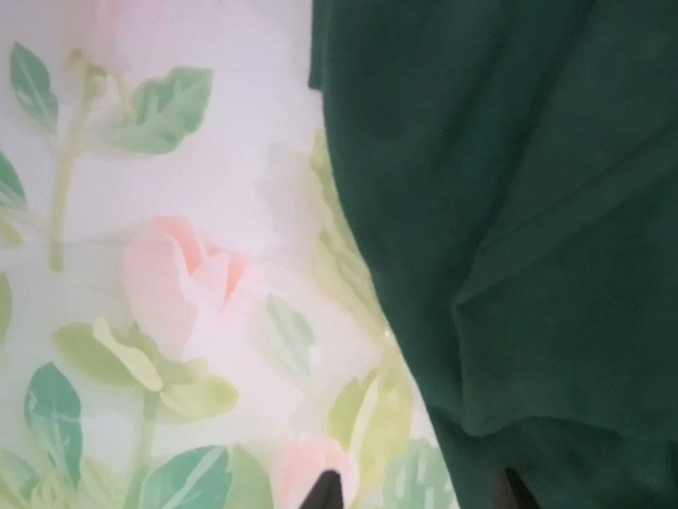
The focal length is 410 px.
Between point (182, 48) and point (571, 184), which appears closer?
point (571, 184)

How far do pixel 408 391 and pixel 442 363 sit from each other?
0.055 feet

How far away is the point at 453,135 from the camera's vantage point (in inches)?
4.10

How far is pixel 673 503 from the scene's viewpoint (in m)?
0.102

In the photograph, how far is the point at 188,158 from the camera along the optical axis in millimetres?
133

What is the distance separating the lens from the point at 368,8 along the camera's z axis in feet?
0.342

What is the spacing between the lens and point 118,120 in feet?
0.445

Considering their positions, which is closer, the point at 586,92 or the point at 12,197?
the point at 586,92

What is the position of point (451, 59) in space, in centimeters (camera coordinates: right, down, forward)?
(2.9, -4.6, 10.0)

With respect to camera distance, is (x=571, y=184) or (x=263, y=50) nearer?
(x=571, y=184)

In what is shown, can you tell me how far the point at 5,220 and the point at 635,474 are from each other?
0.208m

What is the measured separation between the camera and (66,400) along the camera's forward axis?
0.173m

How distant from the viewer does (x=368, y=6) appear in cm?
10.4

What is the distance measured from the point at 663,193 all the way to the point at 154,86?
0.462 feet

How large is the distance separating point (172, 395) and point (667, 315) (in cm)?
15.9

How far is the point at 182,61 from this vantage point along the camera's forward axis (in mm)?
125

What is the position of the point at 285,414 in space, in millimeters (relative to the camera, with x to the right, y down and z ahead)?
(-16, 51, 148)

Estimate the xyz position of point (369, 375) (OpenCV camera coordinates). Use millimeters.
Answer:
(11, 37, 135)

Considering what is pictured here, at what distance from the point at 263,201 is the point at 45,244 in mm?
77

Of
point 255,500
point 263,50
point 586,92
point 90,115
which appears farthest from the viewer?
point 255,500

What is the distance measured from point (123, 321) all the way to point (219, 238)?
48mm

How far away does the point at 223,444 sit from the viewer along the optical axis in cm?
16.0

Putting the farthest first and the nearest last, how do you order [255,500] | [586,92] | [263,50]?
[255,500], [263,50], [586,92]
